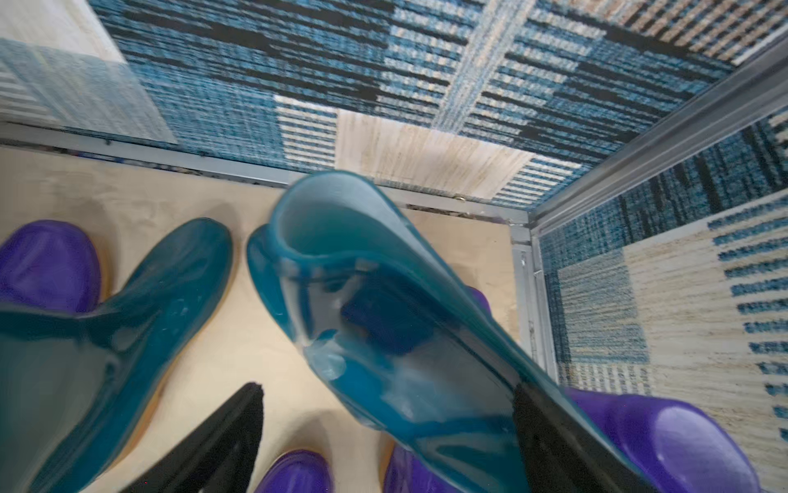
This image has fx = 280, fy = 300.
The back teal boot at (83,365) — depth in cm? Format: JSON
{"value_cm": 19.8}
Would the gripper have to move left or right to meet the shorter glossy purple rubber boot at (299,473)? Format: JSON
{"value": "left"}
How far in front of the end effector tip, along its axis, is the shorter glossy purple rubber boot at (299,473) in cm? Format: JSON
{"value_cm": 7.6}
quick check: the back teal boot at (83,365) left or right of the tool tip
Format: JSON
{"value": "left"}
